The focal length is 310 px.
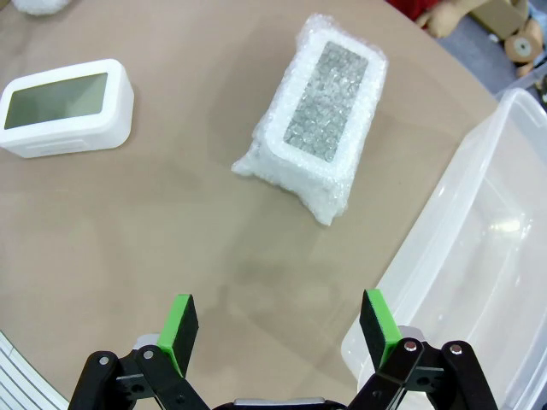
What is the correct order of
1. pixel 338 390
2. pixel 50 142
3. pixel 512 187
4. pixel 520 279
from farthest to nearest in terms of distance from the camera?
pixel 512 187 → pixel 520 279 → pixel 338 390 → pixel 50 142

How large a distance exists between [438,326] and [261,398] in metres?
0.19

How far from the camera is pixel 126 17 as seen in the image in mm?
275

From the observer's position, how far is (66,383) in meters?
0.22

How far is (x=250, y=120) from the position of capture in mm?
278

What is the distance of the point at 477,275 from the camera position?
29.2cm

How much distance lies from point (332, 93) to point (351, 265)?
0.15 metres

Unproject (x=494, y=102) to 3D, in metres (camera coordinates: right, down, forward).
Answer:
(0.309, -0.154, 0.338)

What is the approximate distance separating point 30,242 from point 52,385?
144mm

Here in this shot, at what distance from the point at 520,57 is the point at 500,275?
2303 mm

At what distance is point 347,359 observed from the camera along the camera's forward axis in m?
0.24

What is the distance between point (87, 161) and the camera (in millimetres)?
250

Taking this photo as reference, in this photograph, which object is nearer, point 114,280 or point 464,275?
point 114,280

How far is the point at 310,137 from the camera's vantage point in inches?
8.88

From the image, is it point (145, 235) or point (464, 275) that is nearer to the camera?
point (145, 235)

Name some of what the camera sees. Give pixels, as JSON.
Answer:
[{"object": "clear plastic bin", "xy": [479, 256]}]

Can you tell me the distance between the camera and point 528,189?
29.1 cm

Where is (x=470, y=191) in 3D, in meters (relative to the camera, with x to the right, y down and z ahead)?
(0.142, -0.015, 0.193)
